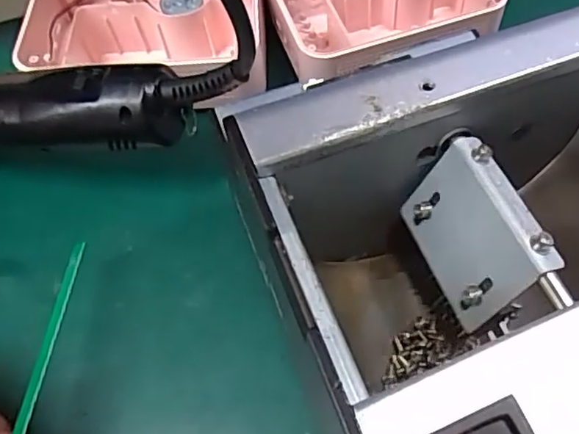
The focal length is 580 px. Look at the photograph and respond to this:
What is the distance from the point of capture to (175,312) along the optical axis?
286 millimetres

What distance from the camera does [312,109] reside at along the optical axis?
0.505 feet

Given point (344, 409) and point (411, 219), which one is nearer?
point (344, 409)

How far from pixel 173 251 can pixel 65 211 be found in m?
0.062

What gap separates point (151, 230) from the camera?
0.995 feet

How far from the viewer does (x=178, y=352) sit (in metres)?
0.278

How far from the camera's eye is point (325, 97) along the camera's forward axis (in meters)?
0.155

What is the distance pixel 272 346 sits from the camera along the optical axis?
27.3cm

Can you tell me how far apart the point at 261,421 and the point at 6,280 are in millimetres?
142

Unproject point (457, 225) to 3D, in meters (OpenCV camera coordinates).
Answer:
(0.049, 0.003, 0.166)

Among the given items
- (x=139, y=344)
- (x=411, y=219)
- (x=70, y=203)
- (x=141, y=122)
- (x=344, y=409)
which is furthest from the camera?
(x=70, y=203)

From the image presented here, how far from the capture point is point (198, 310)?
285mm

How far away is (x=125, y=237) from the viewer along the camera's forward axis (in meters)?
0.303

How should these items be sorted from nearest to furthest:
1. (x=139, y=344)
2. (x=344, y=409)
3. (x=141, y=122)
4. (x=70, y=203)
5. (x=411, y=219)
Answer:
(x=344, y=409) < (x=411, y=219) < (x=141, y=122) < (x=139, y=344) < (x=70, y=203)

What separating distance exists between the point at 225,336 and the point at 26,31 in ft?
0.639

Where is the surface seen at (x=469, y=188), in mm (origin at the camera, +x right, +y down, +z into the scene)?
(52, -8, 160)

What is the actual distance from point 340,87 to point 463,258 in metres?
0.061

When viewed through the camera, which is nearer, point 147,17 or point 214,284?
point 214,284

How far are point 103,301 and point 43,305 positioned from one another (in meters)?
0.029

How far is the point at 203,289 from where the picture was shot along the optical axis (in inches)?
11.34

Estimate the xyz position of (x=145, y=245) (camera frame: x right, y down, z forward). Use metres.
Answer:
(-0.071, 0.013, 0.301)

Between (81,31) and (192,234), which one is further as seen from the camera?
(81,31)

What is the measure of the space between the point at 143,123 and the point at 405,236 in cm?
12.2
